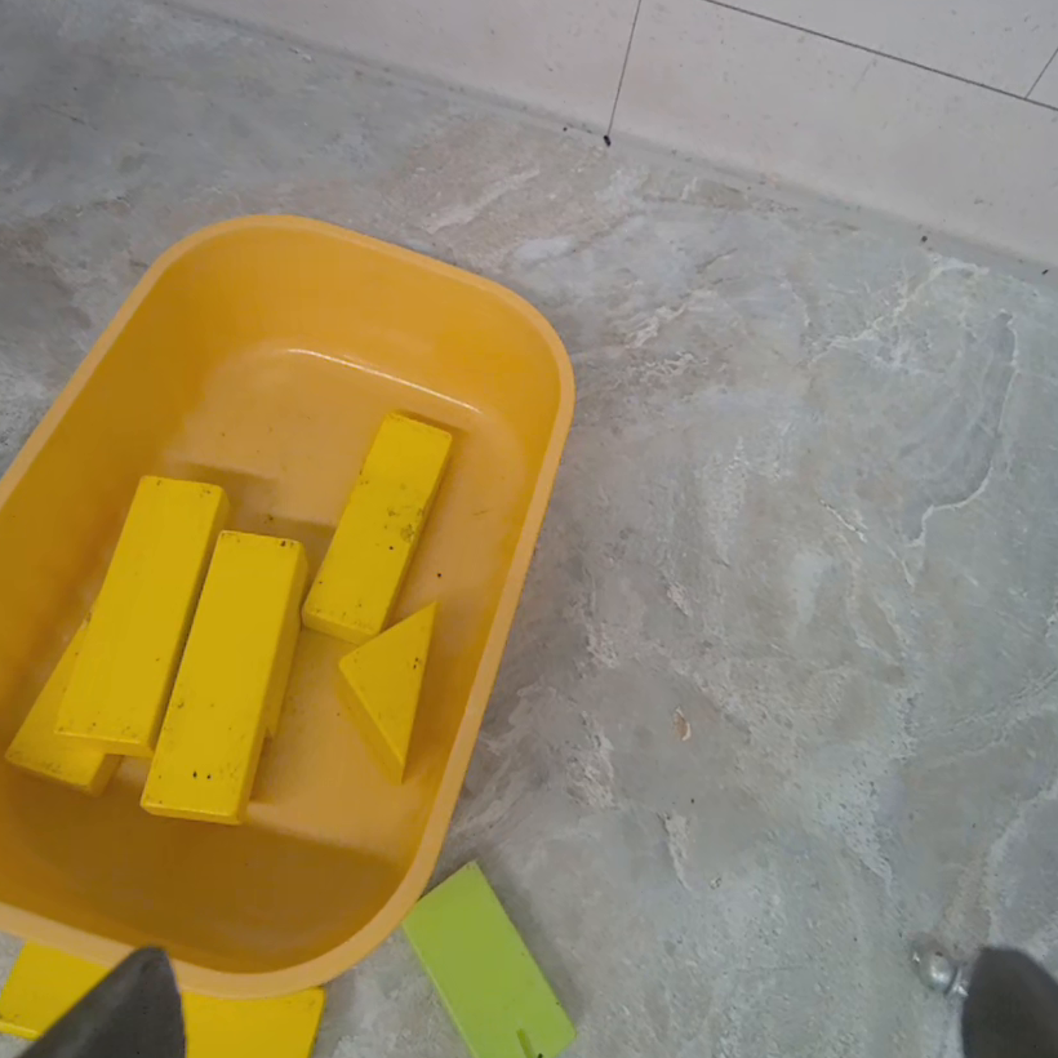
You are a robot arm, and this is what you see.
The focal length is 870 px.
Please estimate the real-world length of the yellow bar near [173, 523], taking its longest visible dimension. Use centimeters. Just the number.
8.9

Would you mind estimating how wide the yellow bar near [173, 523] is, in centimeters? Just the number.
3.2

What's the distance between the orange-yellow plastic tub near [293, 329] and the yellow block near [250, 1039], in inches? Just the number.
10.0

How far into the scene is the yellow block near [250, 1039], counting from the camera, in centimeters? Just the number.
25.9

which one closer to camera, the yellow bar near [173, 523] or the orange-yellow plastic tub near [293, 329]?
yellow bar

